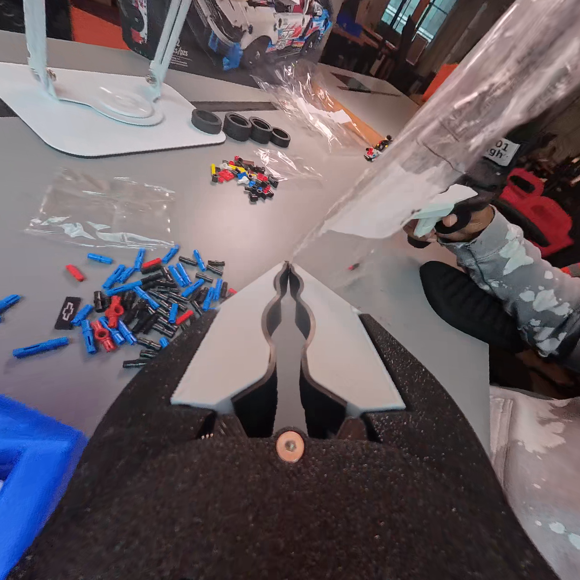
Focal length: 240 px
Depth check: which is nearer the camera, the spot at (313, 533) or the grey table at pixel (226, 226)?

The spot at (313, 533)

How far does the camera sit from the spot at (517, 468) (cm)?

23.0 cm

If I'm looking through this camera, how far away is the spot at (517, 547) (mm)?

42 mm

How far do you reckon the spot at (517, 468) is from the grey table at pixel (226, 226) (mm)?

378 mm

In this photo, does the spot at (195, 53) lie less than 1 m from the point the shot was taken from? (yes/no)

Yes

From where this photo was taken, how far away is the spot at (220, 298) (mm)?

222 mm

